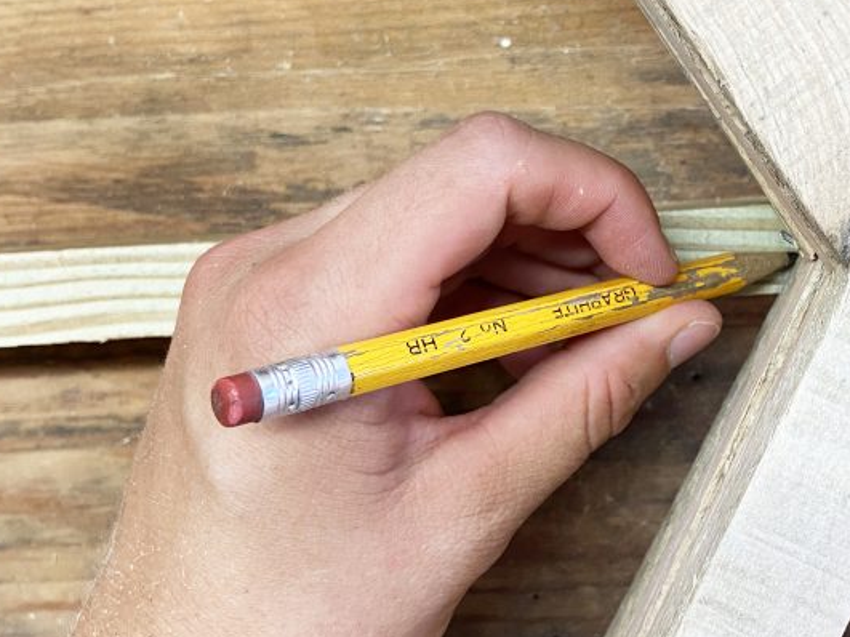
Determine the length of the yellow pencil at pixel <471, 341>. No need to be exact. Answer in a sentence.
Answer:
The longest measurement of the yellow pencil at pixel <471, 341> is around 4 inches.
The yellow pencil at pixel <471, 341> is how far from the camera? No need to be exact. Answer in a sentence.
Answer:
The yellow pencil at pixel <471, 341> has a depth from the camera of 9 inches.
How far does the metal ferrule on pencil at pixel <303, 383> lie from the point of view of this shot? No need to be exact. Answer in a sentence.
Answer:
From the lens, the metal ferrule on pencil at pixel <303, 383> is about 9 inches away.
